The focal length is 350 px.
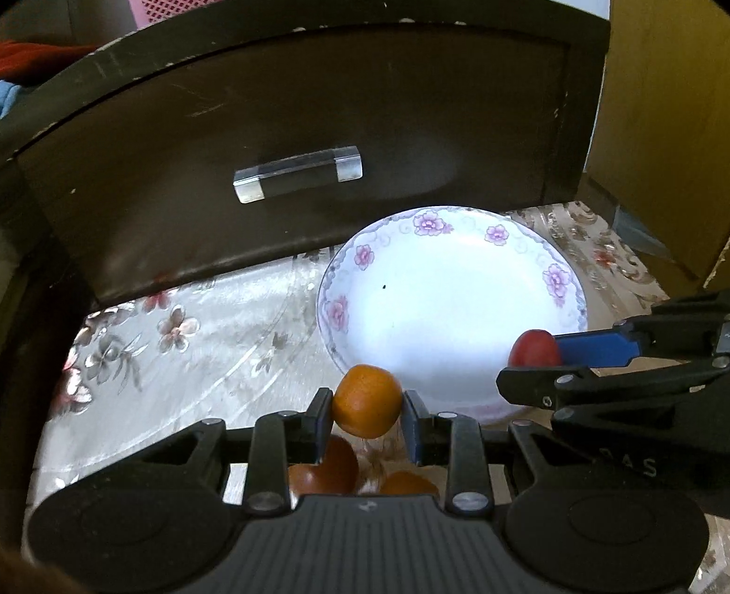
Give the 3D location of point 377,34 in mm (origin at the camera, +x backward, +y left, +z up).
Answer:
(-181, -8, 172)

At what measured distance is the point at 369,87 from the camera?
20.9cm

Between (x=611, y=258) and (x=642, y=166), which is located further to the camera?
(x=642, y=166)

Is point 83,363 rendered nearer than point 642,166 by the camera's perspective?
Yes

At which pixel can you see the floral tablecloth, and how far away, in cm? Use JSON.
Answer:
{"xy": [200, 329], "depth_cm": 25.8}

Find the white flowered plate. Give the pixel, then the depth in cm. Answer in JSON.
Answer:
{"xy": [448, 296], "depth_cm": 25.5}

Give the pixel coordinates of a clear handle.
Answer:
(299, 174)

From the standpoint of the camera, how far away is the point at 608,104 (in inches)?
23.40

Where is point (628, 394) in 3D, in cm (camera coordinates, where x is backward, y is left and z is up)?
(-7.8, -7.7, -2.7)

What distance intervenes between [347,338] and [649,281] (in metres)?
0.284

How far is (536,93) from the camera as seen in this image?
22.6cm

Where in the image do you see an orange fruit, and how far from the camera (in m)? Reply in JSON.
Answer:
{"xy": [367, 401], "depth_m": 0.132}

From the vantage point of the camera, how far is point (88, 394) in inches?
8.63

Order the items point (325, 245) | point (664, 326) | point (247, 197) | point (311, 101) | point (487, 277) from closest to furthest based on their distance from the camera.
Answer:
1. point (664, 326)
2. point (311, 101)
3. point (247, 197)
4. point (487, 277)
5. point (325, 245)

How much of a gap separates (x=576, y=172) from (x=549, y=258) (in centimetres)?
13.1

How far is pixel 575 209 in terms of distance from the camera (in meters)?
0.309

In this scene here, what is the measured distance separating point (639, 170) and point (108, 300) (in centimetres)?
96.7

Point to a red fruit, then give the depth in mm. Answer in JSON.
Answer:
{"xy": [535, 350], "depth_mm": 154}

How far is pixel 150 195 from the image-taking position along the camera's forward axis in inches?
8.77

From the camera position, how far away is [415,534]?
1.88 inches

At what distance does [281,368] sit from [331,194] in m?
0.137

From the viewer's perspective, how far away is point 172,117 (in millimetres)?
188
